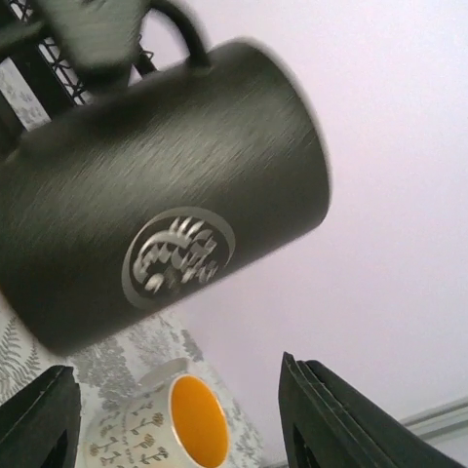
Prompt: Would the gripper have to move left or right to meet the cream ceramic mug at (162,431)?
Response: Left

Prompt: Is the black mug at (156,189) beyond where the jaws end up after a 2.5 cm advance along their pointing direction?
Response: Yes

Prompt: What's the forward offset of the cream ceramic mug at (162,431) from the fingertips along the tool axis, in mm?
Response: Roughly 179 mm

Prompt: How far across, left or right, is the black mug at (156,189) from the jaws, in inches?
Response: 0.4 in left

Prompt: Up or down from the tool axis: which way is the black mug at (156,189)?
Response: Up

